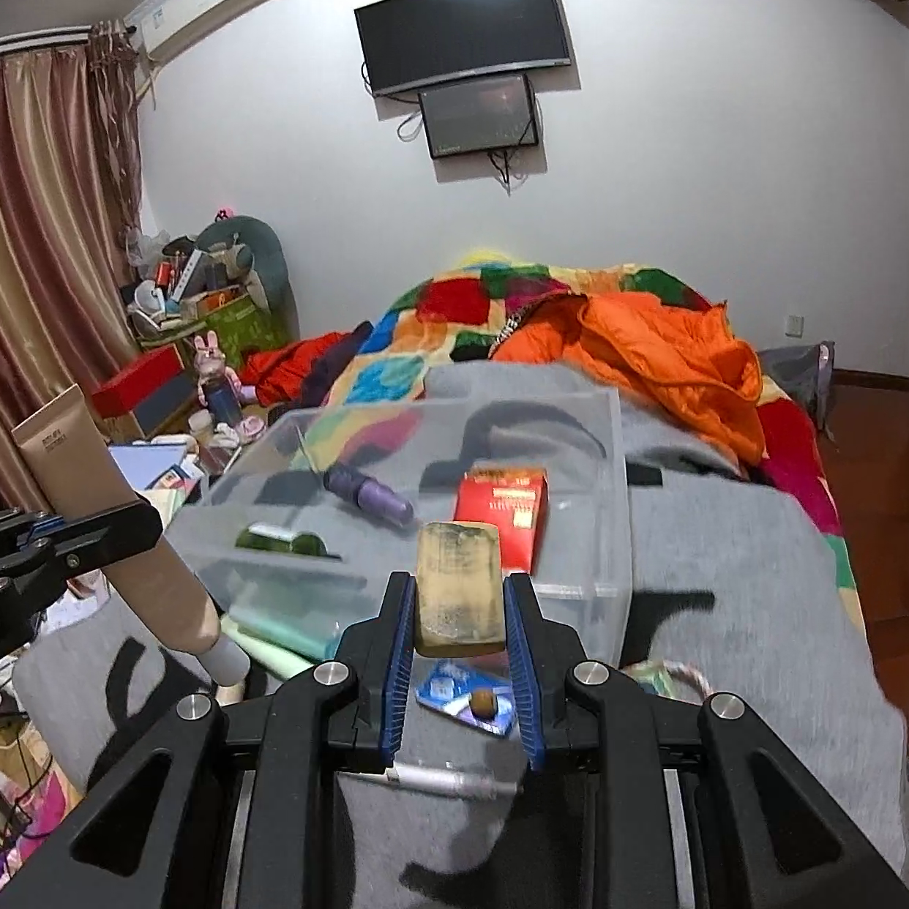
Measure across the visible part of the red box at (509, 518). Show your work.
Physical span ≈ 5.7 cm
Endpoints: (454, 517), (543, 520)
Apparent span = √((543 − 454)² + (520 − 517)²) = 89 px
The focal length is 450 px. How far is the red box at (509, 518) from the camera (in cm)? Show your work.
Distance from the camera = focal length × physical span / apparent span = 450 × 5.7 / 89 = 28.8 cm
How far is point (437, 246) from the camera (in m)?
1.660
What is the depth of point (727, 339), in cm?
54.4
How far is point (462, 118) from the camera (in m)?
1.237
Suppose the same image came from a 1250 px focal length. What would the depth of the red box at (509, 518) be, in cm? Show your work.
Distance from the camera = focal length × physical span / apparent span = 1250 × 5.7 / 89 = 80.1 cm
